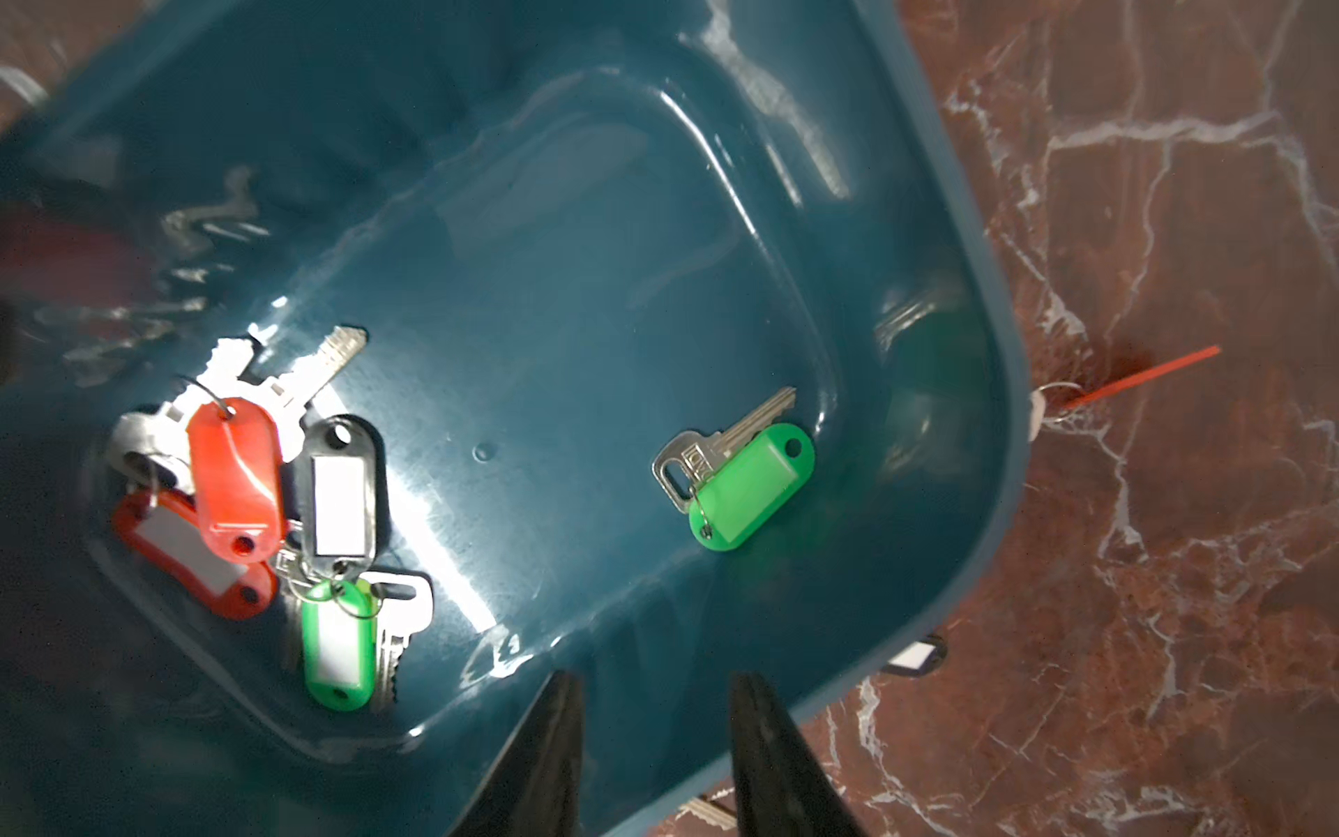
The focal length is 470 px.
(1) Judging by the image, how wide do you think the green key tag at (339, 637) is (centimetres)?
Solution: 2.3 cm
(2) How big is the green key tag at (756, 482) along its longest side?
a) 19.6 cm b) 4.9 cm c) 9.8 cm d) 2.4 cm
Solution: b
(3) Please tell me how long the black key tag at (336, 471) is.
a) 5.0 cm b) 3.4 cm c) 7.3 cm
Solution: a
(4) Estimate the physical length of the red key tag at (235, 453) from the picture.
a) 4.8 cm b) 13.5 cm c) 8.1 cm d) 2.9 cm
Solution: a
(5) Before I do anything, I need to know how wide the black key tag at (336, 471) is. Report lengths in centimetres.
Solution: 2.3 cm
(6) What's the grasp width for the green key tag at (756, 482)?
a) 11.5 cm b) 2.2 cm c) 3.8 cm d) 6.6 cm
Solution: b
